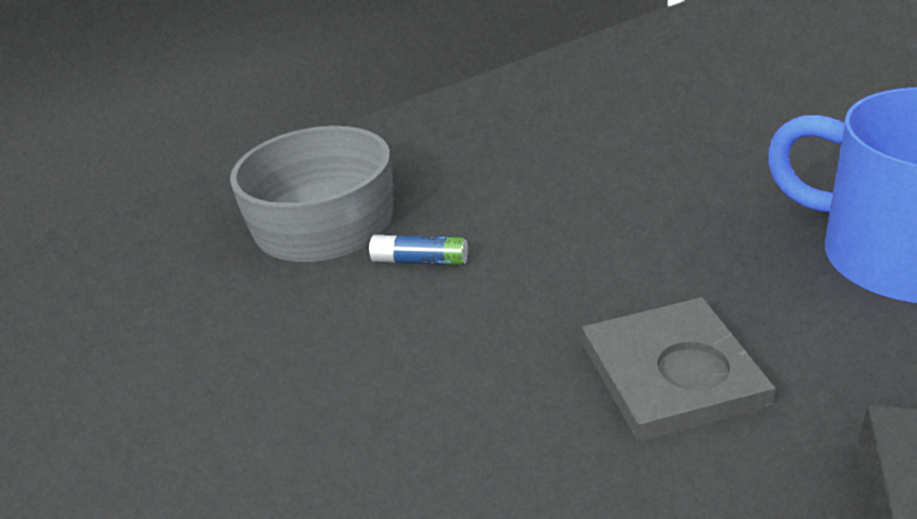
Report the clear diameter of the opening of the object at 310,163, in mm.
82 mm
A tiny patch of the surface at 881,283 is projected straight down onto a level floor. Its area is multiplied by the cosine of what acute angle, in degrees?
90 deg
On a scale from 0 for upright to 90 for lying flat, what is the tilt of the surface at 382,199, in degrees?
5 deg
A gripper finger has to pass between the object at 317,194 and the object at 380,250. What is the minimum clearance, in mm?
9 mm
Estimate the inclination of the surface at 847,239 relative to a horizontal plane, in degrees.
90 deg
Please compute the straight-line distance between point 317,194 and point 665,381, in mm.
253 mm
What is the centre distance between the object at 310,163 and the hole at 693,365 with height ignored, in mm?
236 mm
